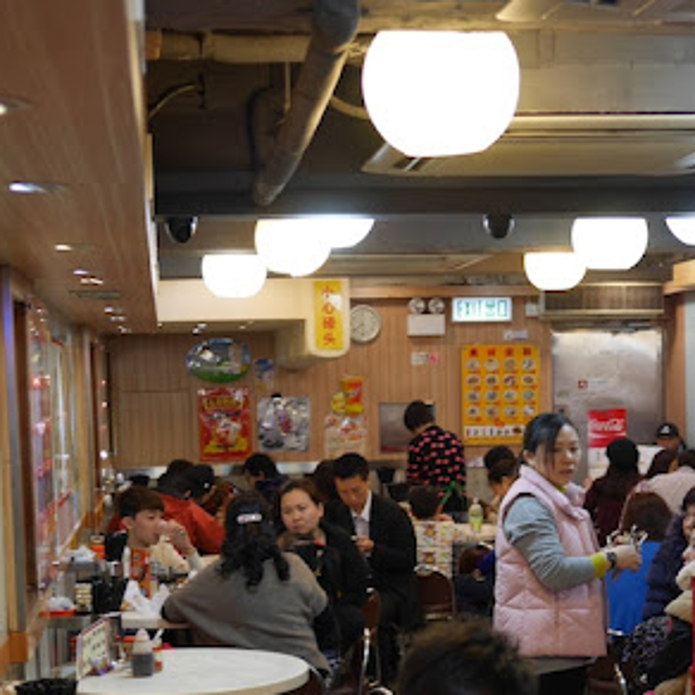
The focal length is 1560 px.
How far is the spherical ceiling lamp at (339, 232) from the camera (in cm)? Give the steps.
Edge pixels: (312, 218), (373, 218)
Physical span: about 29.0 cm
Span in the image = 373 - 312 = 61 px
Distance = focal length * physical span / span in the image = 1560 * 29.0 / 61 = 741.6 cm
